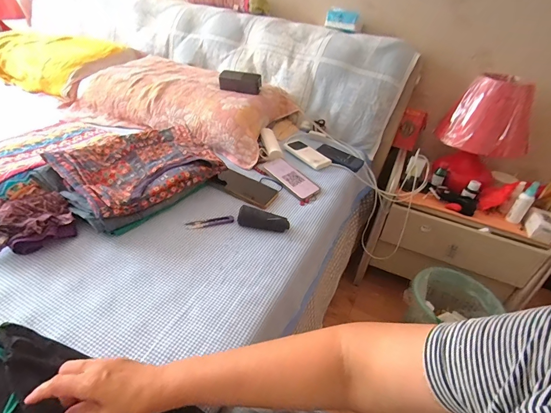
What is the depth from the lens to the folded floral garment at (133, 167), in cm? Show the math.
Edge pixels: (42, 154), (224, 168)
Physical span across the view ≈ 41.1 cm
Span in the image = √((224 − 42)² + (168 − 154)²) = 183 px
Focal length ≈ 310 px
Distance = focal length × physical span ÷ span in the image = 310 × 41.1 ÷ 183 = 69.6 cm
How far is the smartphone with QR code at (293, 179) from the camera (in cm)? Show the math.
Edge pixels: (267, 161), (312, 196)
Physical span across the view ≈ 15.5 cm
Span in the image = √((312 − 267)² + (196 − 161)²) = 57 px
Distance = focal length × physical span ÷ span in the image = 310 × 15.5 ÷ 57 = 84.3 cm
